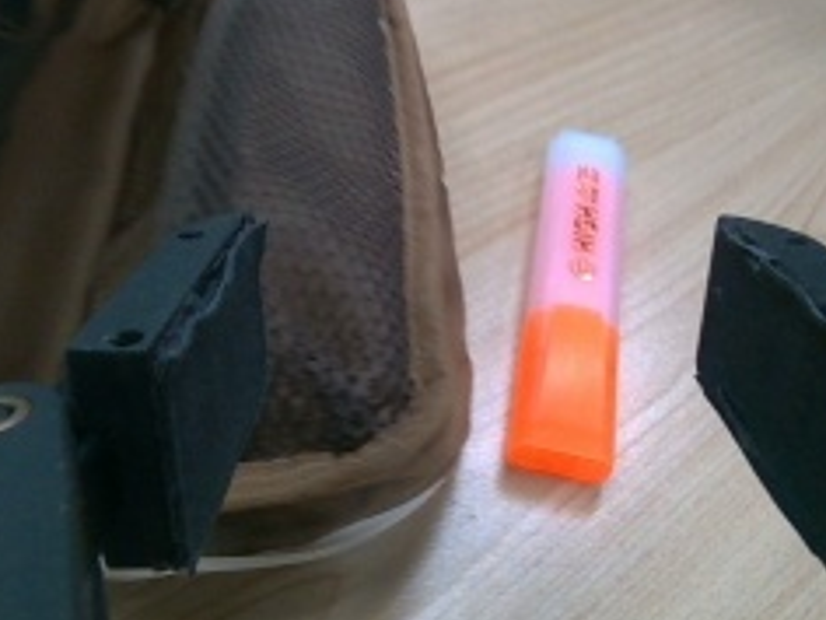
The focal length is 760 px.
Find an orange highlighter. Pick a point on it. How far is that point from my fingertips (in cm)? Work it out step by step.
Where the fingertips would meet: pixel (505, 294), depth ≈ 11.2 cm
Orange highlighter: pixel (565, 422), depth ≈ 17.5 cm
Forward = object depth − fingertip depth = 17.5 − 11.2 = 6.3 cm
Right of the fingertips ≈ 1.9 cm
Down from the fingertips ≈ 3.1 cm
Total distance = √(forward² + right² + down²) = √(6.3² + 1.9² + 3.1²) = 7.3 cm
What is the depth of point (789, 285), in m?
0.084
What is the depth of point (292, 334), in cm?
14.5
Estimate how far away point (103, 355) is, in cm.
7.1
